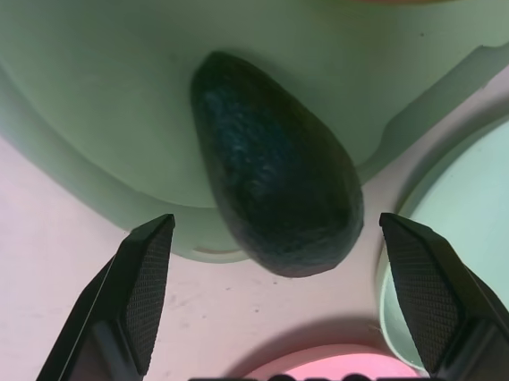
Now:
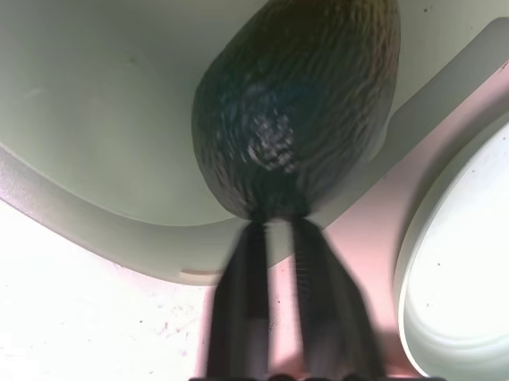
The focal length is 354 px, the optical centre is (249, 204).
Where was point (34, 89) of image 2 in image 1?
[80, 74]
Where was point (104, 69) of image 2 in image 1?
[144, 61]
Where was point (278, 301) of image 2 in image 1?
[275, 282]
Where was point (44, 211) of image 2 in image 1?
[75, 184]
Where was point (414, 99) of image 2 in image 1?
[407, 109]
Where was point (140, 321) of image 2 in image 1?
hidden
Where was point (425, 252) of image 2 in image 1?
hidden
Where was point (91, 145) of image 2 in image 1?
[125, 127]
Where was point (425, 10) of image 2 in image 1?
[422, 33]
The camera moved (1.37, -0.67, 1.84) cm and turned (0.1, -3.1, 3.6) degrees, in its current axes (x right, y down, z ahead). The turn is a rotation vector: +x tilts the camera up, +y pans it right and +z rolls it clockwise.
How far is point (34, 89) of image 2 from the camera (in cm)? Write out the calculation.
Same point in image 1: (80, 74)
Lens distortion: small
With the camera's turn undone = (80, 74) rotated by (-0.1, 3.1, -3.6) degrees = (96, 88)
Disparity in x = 96 − 34 = 62 px
Pixels from centre = 96 − 249 = -153 px
Depth = (focal length × move right − pixels from centre × move ahead) / disparity = (354 × 1.37 − (-153) × 1.84) / 62 = (484.98 − (-281.52)) / 62 = 766.5 / 62 = 12.4 cm
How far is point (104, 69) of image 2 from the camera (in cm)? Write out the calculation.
Same point in image 1: (144, 61)
Lens distortion: small
With the camera's turn undone = (144, 61) rotated by (-0.1, 3.1, -3.6) degrees = (156, 70)
Disparity in x = 156 − 104 = 52 px
Pixels from centre = 156 − 249 = -93 px
Depth = (focal length × move right − pixels from centre × move ahead) / disparity = (354 × 1.37 − (-93) × 1.84) / 52 = (484.98 − (-171.12)) / 52 = 656.1 / 52 = 12.6 cm
